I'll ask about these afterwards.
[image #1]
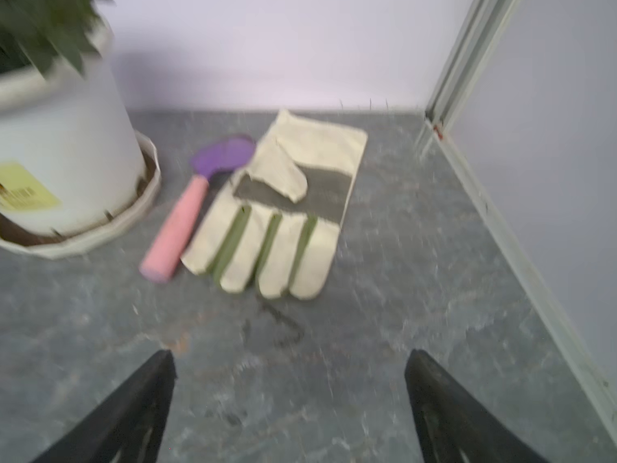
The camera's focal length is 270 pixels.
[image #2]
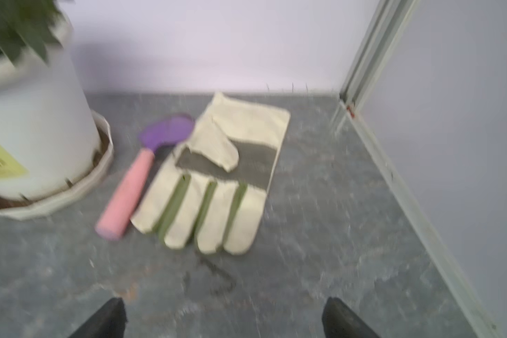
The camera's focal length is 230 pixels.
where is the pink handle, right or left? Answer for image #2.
Left.
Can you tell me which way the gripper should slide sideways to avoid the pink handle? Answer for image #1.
Right.
